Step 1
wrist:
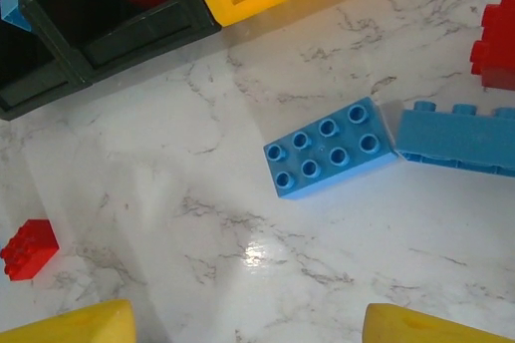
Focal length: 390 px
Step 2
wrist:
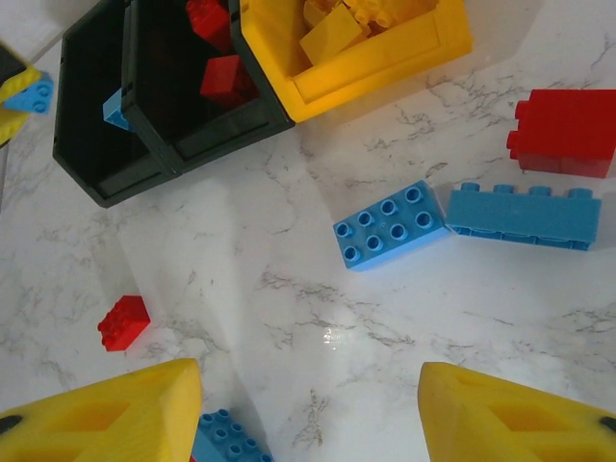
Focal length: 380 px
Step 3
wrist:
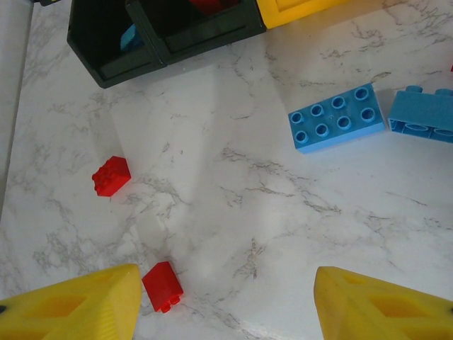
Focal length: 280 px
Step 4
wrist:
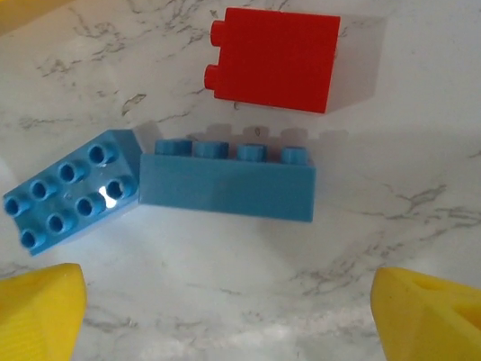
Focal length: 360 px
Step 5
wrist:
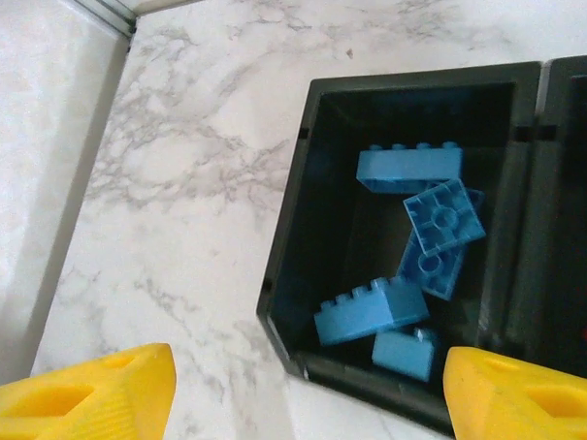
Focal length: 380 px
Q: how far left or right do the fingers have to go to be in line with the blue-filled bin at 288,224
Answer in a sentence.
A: The left-right offset of the blue-filled bin at 288,224 with respect to the end effector is 0.5 inches left.
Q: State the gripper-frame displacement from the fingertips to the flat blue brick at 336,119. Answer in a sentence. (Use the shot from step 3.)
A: The end effector reaches the flat blue brick at 336,119 with its fingertips after moving 3.1 inches right, 0.8 inches up and 5.3 inches forward.
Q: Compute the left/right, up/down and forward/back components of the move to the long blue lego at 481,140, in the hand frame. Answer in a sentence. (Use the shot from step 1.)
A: The TCP reaches the long blue lego at 481,140 after a tool-frame translation of 3.7 inches right, 0.7 inches up and 3.1 inches forward.
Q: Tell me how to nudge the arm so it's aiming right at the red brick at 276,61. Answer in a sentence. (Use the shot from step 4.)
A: You point straight at the red brick at 276,61 after moving 0.6 inches right and 1.9 inches up.
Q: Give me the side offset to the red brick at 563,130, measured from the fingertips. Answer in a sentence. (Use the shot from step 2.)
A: The left/right displacement of the red brick at 563,130 relative to the tool tip is 4.6 inches right.
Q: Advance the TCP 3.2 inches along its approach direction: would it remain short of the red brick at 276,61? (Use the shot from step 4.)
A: no
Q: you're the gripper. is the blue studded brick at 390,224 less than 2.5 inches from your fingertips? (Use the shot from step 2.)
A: no
